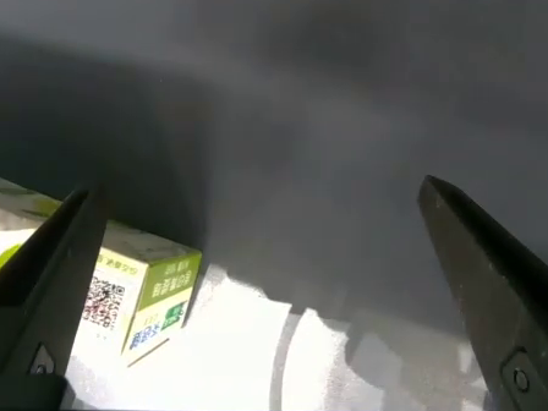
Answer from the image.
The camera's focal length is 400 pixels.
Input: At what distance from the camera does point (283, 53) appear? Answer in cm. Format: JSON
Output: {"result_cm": 17.3}
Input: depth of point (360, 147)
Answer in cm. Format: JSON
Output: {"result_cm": 16.7}
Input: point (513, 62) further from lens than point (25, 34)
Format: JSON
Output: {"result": false}
